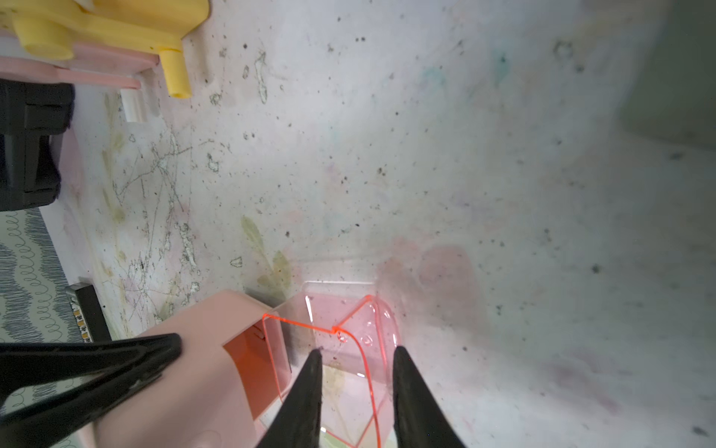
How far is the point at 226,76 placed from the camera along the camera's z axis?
0.142 metres

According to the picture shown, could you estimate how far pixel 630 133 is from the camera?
0.069 meters

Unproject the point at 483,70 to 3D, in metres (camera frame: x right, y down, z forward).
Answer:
(0.042, -0.046, 0.082)

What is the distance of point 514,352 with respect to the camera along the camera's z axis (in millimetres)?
96

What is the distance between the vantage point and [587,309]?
0.082m

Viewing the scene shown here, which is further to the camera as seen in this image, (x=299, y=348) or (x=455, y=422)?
(x=299, y=348)

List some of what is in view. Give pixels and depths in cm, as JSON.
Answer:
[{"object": "pink sharpener", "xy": [209, 326], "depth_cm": 13.9}]

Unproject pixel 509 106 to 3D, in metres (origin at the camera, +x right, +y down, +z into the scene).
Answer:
(0.050, -0.034, 0.081)

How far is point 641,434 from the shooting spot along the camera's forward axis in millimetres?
82

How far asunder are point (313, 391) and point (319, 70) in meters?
0.116

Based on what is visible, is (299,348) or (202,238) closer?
(299,348)

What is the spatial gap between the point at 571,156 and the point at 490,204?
25 millimetres

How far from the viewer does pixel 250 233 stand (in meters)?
0.161

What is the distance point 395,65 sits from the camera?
0.096m

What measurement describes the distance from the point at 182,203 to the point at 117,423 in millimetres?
138

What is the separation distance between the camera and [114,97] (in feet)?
0.705

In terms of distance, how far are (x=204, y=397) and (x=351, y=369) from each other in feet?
0.236

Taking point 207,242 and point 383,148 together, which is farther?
point 207,242
